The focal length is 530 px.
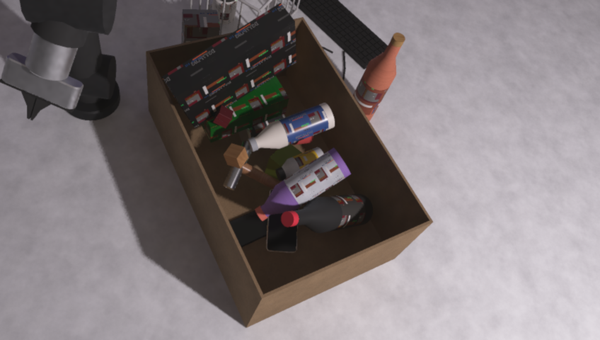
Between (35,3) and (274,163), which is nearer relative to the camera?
(35,3)

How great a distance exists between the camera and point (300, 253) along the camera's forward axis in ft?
4.049

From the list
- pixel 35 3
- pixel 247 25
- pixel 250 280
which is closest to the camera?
pixel 35 3

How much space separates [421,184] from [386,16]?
2.027ft

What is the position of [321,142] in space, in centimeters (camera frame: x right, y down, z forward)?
(5.8, -7.3, 140.4)

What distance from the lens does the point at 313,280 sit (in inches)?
40.51

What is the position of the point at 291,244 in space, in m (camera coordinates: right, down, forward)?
(-0.019, 0.174, 1.224)

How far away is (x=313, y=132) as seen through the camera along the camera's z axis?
3.822ft

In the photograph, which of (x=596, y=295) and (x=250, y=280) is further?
(x=596, y=295)

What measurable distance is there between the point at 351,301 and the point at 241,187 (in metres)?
0.375

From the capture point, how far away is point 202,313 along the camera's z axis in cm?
112.1

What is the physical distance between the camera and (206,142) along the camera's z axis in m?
1.328

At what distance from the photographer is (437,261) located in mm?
1306

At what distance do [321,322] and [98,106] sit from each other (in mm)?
735

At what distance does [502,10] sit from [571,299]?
1.038 meters

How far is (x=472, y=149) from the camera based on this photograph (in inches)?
59.54

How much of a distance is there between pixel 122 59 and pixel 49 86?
57.3 cm

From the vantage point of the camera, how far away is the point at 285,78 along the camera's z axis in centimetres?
148.7

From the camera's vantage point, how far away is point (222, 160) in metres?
1.312

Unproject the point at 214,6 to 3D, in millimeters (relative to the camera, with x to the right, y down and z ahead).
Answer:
(-242, -463, 1495)

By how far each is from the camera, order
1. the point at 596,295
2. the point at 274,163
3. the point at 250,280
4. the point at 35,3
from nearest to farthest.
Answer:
the point at 35,3
the point at 250,280
the point at 274,163
the point at 596,295

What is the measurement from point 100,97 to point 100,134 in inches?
3.77
